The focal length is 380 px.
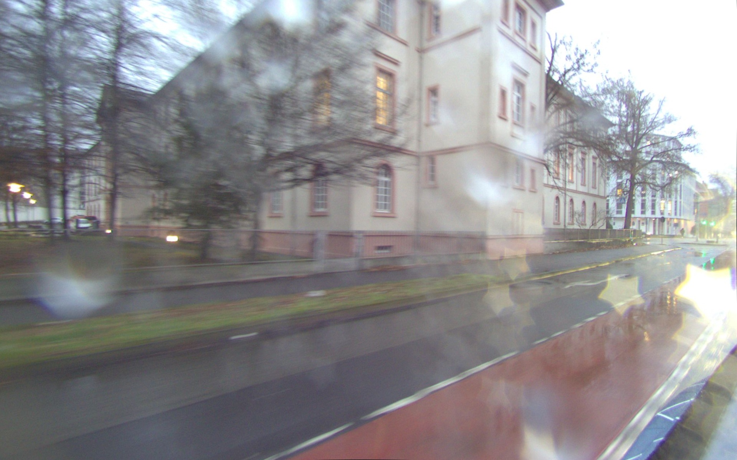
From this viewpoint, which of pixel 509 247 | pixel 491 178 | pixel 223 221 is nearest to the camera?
pixel 223 221

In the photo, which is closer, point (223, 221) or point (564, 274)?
point (564, 274)

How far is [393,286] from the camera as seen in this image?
884 centimetres

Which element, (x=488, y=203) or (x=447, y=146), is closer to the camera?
(x=488, y=203)

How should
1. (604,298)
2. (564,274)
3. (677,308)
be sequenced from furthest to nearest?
(564,274), (604,298), (677,308)

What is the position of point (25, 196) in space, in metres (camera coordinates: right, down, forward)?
(-23.84, -2.02, 26.91)

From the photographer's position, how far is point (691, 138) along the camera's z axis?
3442 cm

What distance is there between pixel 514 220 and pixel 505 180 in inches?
73.5

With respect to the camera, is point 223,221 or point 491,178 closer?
point 223,221

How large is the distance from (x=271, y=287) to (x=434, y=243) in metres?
10.8

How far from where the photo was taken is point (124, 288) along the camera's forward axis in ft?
25.3

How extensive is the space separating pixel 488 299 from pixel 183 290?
12.1 metres

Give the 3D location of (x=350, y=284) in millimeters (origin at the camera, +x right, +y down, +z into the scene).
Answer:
(-316, 1352, 9075)

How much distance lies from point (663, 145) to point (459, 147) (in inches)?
1195

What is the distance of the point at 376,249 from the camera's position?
1662 cm

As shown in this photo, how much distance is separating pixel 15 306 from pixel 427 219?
1488 centimetres

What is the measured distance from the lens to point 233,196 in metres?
15.7

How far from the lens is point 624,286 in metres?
10.1

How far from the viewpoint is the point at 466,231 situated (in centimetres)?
1663

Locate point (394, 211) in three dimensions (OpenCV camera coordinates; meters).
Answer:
(1.40, -0.63, 17.50)

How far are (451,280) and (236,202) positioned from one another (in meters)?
8.39

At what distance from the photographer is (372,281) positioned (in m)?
9.52

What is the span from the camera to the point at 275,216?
66.4ft
